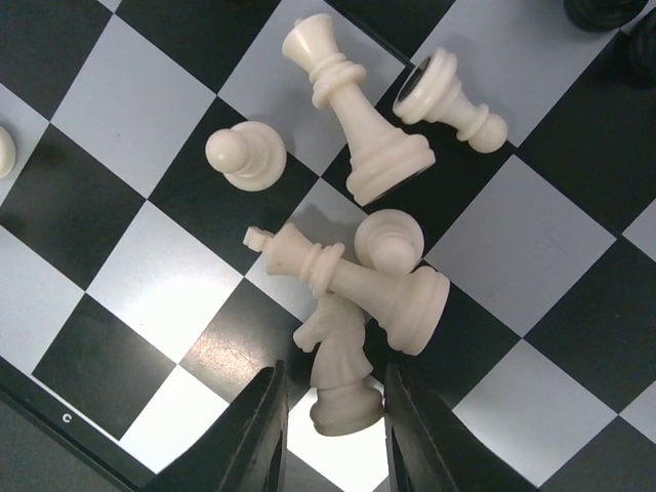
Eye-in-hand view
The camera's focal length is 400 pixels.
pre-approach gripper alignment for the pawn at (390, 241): right 10 millimeters and up 39 millimeters
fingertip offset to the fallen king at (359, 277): right 5 millimeters, up 28 millimeters and forward 4 millimeters
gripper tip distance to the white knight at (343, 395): 4 millimeters
